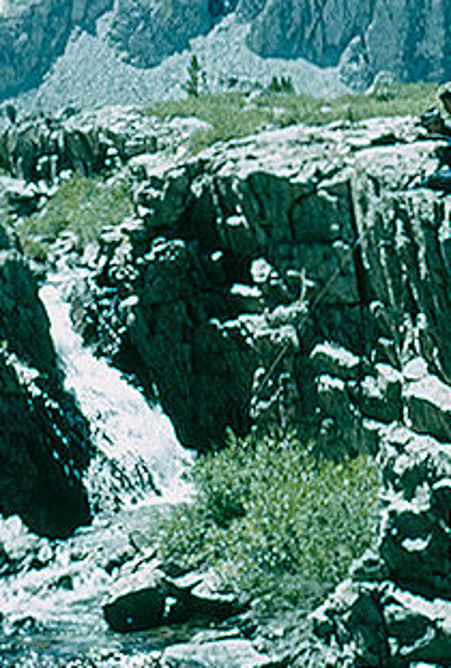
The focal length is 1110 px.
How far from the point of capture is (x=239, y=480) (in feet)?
73.4

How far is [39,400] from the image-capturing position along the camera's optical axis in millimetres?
26939

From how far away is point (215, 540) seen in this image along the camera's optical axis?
21.2m

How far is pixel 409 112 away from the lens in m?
33.1

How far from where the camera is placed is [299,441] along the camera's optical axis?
79.9ft

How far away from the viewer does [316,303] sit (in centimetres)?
2475

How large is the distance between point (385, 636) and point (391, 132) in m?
13.4

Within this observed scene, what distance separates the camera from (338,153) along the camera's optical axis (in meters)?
25.5

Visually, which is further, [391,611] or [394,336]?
[394,336]

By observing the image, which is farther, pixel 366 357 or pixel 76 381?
pixel 76 381

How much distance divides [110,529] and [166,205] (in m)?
9.32

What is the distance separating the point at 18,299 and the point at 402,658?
1623cm

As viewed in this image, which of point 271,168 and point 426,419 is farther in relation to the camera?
point 271,168

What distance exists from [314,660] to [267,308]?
10825 mm

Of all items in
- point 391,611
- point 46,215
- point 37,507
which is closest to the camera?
point 391,611

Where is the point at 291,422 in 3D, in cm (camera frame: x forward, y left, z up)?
(2506, -147, -200)

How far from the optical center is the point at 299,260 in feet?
83.4

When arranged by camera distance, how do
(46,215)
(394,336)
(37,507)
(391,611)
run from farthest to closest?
(46,215) > (37,507) > (394,336) > (391,611)

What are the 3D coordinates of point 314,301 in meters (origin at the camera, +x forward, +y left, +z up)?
(24.78, -1.96, 0.70)

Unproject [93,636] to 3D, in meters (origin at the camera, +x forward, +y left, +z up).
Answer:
(19.99, 2.43, -5.58)

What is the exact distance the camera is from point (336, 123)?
103 ft

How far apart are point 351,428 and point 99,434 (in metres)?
7.65

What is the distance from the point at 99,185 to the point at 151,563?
2101 centimetres
